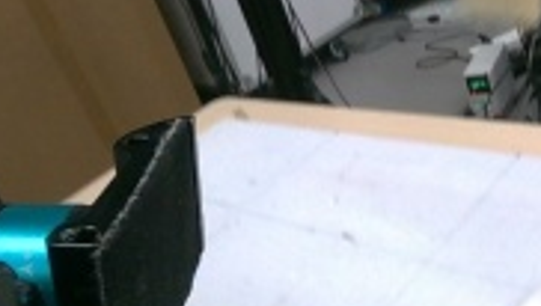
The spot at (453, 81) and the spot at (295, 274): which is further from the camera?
the spot at (453, 81)
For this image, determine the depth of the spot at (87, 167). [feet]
about 7ft
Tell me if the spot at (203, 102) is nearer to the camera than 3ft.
no
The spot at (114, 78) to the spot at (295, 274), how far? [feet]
about 6ft
